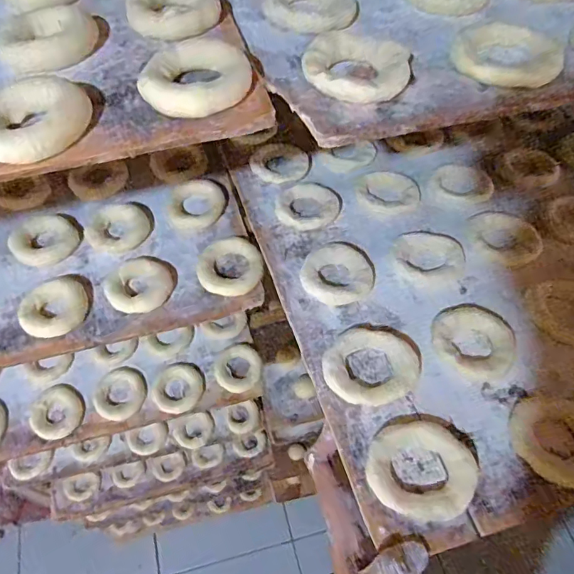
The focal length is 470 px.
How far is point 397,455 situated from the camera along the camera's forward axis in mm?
318

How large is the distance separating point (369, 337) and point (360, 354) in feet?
0.050

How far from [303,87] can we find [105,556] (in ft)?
4.845

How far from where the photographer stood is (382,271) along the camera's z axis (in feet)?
1.379

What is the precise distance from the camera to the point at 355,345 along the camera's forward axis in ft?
1.184

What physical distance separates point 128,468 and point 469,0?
86.7 centimetres

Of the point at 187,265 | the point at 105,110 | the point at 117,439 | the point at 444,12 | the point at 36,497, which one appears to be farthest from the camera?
the point at 36,497

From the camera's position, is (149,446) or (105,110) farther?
(149,446)

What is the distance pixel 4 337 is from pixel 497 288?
43.3cm

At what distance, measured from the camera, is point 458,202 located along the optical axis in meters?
0.474

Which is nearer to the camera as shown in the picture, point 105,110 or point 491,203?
point 105,110

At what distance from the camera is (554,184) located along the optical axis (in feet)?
1.606

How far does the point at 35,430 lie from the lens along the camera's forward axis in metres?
0.547

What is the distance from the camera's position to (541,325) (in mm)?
383

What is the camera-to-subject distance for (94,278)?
434 mm

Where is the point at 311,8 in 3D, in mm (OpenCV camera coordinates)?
(17, -194, 334)

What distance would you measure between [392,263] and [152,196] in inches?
10.27

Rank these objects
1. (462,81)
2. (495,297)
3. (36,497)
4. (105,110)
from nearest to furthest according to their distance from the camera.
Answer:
(105,110) → (462,81) → (495,297) → (36,497)

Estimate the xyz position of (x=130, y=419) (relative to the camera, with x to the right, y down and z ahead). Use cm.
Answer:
(-19.3, 16.4, 56.1)

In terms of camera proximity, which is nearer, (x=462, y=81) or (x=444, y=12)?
(x=462, y=81)

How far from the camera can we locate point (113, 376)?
591 millimetres

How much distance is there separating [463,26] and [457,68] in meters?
0.044

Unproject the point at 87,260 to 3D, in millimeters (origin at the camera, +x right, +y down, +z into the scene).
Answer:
(-194, -25, 446)
